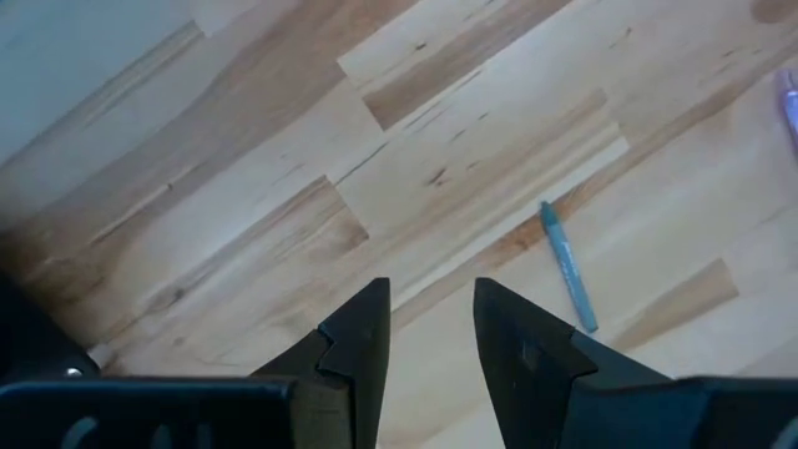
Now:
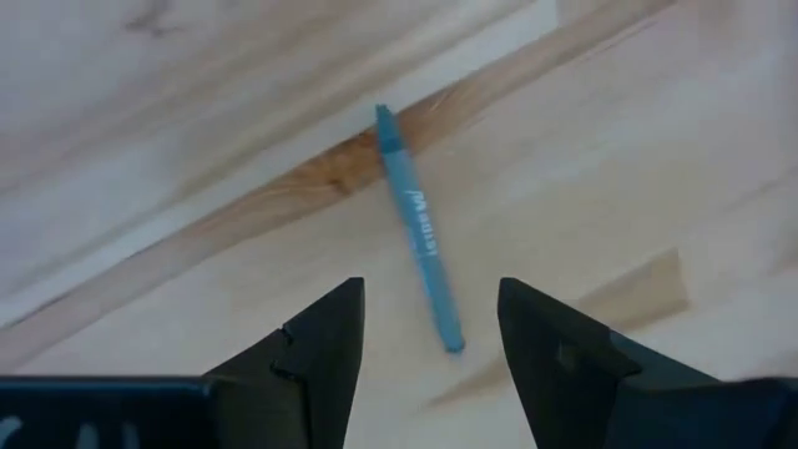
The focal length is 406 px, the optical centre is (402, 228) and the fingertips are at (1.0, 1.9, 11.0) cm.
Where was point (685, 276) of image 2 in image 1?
[731, 275]
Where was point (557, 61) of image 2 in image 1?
[632, 165]
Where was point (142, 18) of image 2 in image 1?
[433, 178]
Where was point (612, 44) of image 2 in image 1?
[661, 152]
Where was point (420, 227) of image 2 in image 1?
[569, 261]
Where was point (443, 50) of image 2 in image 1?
[572, 169]
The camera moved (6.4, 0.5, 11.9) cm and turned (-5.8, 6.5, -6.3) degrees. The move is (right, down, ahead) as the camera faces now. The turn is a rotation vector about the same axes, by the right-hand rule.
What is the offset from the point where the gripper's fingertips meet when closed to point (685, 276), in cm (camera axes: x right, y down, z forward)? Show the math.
In image 1: (731, 275)
Lens distortion: small, but the point shifts too little to triangulate reliably
Depth ≈ 16.3 cm
Right of the camera = (x - centre x) × depth / focal length = (685 - 402) × 16.3 / 406 = 11.4 cm
Down from the camera = (y - centre y) × depth / focal length = (276 - 228) × 16.3 / 406 = 1.9 cm
Offset = (right, down, depth) - fingertips = (11.4, 1.9, 16.3) - (1.0, 1.9, 11.0) = (10.4, 0.0, 5.3) cm
If I closed now, would that point be between the fingertips? no
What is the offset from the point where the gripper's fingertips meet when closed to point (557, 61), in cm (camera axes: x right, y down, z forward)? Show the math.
In image 1: (632, 165)
Lens distortion: small
With the camera's turn undone = (632, 165) rotated by (5.8, -6.5, 6.3) degrees = (585, 149)
Shift in y = 149 - 61 = 88 px
Pixels from centre = 149 - 228 = -79 px
Depth = (focal length × move down - pixels from centre × move ahead) / shift = (406 × 0.5 - (-79) × 11.9) / 88 = (203 - (-940.1)) / 88 = 1143.1 / 88 = 13.0 cm
Right of the camera = (x - centre x) × depth / focal length = (557 - 402) × 13.0 / 406 = 5.0 cm
Down from the camera = (y - centre y) × depth / focal length = (61 - 228) × 13.0 / 406 = -5.3 cm
Offset = (right, down, depth) - fingertips = (5.0, -5.3, 13.0) - (1.0, 1.9, 11.0) = (4.0, -7.2, 2.0) cm
If I closed now, would that point be between the fingertips? no
